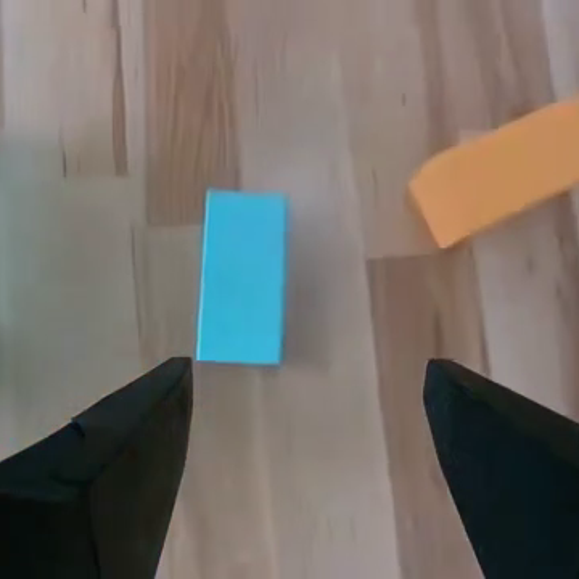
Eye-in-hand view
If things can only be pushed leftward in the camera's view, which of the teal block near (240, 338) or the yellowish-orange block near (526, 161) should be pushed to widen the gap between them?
The teal block.
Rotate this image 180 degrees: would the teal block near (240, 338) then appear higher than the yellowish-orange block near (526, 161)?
Yes.
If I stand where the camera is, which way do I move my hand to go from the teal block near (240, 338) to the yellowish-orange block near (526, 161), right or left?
Right.
